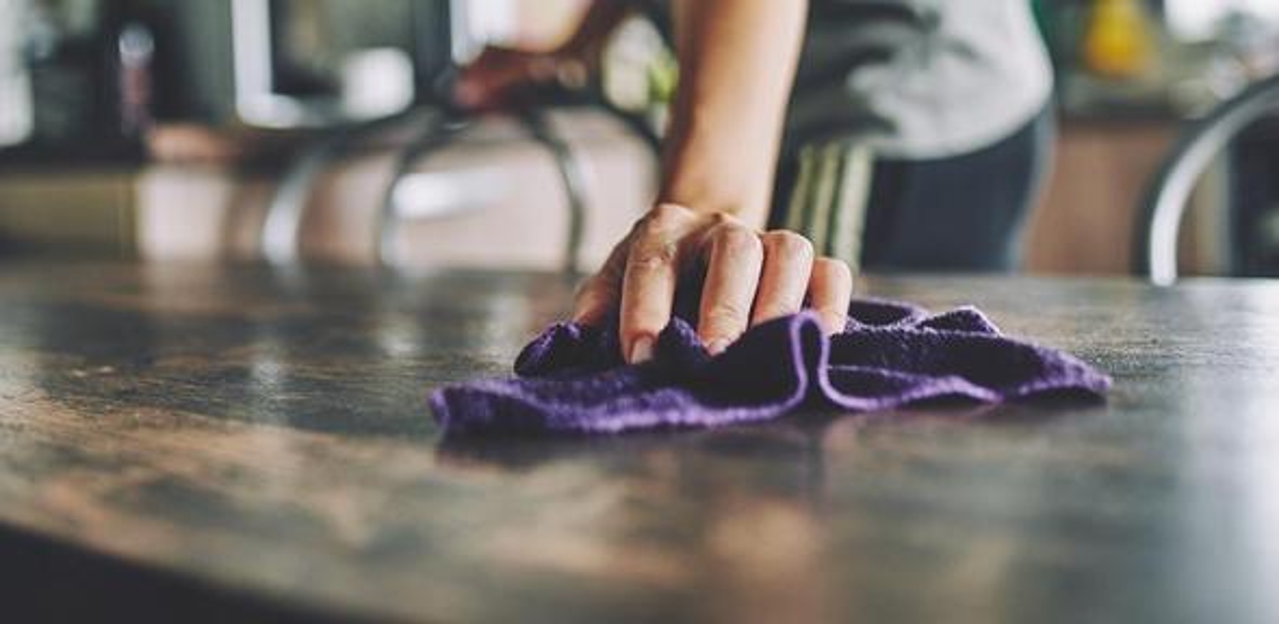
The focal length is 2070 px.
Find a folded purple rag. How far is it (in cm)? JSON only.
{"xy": [757, 371], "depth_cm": 75.5}
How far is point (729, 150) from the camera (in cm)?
108.4
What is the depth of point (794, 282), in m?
0.847
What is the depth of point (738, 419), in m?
0.739
